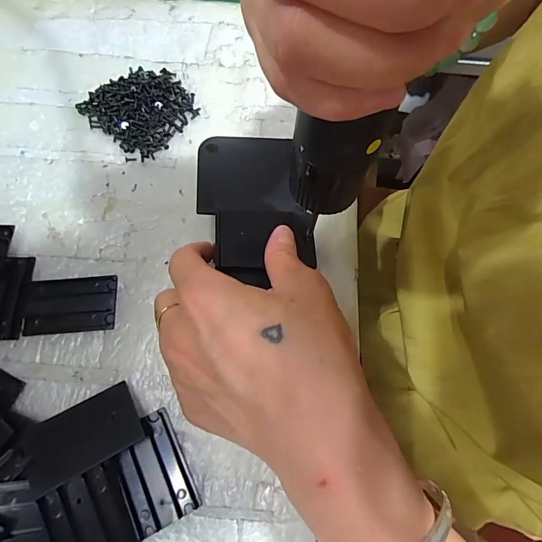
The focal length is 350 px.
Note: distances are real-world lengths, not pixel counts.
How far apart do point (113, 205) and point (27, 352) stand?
109mm

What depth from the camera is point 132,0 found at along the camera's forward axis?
12.58 inches

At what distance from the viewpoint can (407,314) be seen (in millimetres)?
271

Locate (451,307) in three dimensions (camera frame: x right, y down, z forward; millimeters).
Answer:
(130, 27, 255)

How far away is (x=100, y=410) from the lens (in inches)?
7.69

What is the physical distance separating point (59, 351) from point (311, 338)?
0.553 ft

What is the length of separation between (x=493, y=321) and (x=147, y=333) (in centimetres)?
19.5

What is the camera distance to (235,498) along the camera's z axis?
19.0cm

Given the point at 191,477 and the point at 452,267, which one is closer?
the point at 191,477

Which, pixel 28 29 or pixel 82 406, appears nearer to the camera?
pixel 82 406

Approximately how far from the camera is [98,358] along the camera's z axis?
216 millimetres

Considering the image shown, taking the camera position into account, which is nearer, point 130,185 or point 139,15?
point 130,185

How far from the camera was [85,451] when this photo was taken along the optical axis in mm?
182

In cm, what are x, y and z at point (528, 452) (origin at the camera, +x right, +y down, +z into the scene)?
(12.4, 8.7, 17.0)

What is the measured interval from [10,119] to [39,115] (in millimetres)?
21

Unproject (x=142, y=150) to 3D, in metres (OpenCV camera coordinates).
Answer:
(-0.097, -0.091, 0.266)

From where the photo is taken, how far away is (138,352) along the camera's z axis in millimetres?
216

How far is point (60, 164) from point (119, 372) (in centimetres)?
16.4

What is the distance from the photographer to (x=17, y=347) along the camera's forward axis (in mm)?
217

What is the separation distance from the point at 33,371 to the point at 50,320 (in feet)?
0.103

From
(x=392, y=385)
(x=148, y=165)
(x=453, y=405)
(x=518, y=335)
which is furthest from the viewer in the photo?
(x=392, y=385)

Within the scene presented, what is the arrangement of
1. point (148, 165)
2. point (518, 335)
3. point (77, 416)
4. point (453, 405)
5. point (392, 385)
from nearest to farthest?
point (518, 335), point (77, 416), point (453, 405), point (148, 165), point (392, 385)

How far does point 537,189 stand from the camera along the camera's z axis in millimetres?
156
